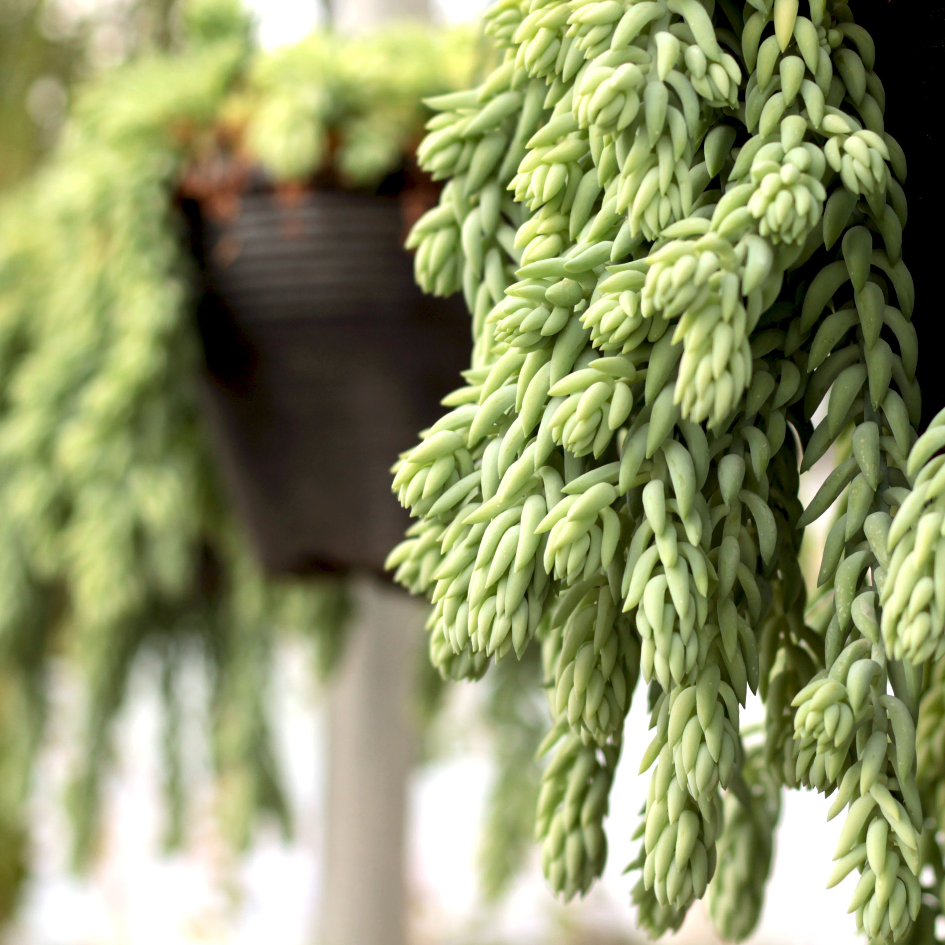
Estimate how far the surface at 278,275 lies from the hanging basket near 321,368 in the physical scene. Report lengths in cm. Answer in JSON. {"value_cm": 4.8}
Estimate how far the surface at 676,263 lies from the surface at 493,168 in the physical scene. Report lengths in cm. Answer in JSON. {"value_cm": 9.8}
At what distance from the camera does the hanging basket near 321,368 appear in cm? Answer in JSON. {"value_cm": 77.0}
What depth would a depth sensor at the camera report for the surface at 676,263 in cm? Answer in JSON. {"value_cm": 44.0}
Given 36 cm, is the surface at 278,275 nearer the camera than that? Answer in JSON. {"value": false}
